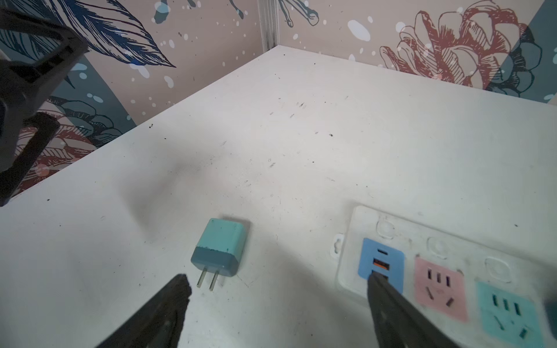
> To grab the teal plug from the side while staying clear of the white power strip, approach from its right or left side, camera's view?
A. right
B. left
B.
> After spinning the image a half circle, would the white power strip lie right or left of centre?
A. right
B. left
B.
